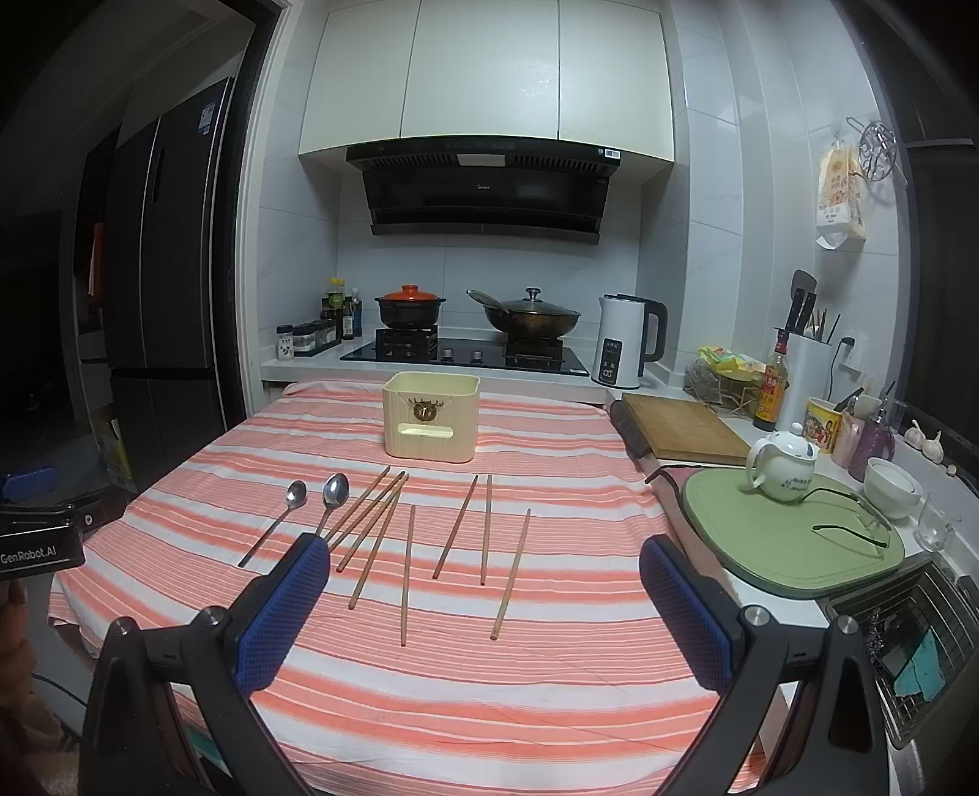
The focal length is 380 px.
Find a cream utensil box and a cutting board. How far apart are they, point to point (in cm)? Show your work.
Cream utensil box: at (429, 410), depth: about 61.5 cm
Cutting board: at (678, 429), depth: about 63.2 cm
Offset across the image: about 45.1 cm
Depth offset = 63.2 - 61.5 = 1.7 cm
Distance = sqrt(offset across the image^2 + depth offset^2) = sqrt(45.1^2 + 1.7^2) = 45.1 cm
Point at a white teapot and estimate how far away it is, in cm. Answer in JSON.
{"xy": [780, 465], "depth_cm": 39.2}
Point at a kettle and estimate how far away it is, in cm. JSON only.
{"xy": [623, 330], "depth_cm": 88.8}
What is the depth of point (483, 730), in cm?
22.0
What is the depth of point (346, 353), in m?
1.16
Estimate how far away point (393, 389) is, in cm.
67.2
